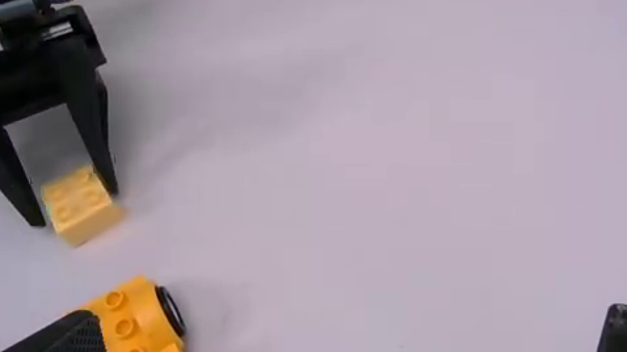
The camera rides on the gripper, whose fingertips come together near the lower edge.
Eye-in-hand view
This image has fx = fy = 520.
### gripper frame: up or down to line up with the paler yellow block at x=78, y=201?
down

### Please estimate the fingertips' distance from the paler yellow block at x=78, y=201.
24.1 cm

